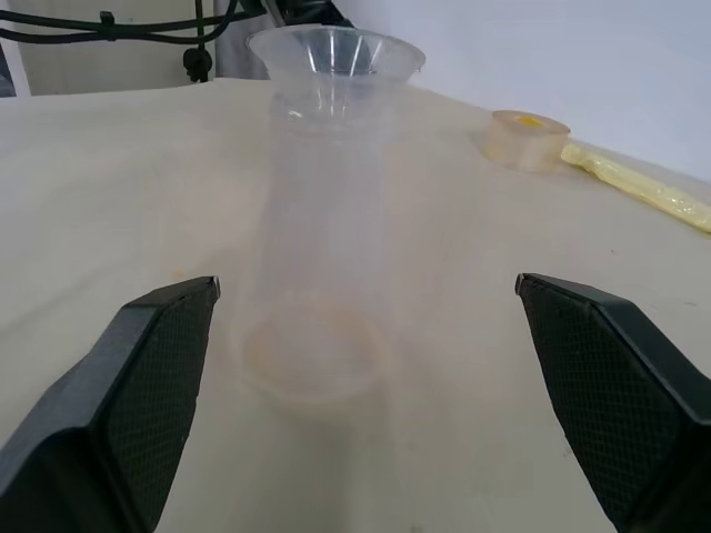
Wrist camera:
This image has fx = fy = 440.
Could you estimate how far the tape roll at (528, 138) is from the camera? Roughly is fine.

Somewhere near 51 cm.

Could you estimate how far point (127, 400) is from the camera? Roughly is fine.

Somewhere near 6 cm.

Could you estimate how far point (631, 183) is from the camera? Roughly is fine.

Somewhere near 48 cm.

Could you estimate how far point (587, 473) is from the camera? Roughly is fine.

Somewhere near 7 cm.

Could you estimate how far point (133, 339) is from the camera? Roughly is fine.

Somewhere near 7 cm.

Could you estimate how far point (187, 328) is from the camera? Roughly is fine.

Somewhere near 8 cm.

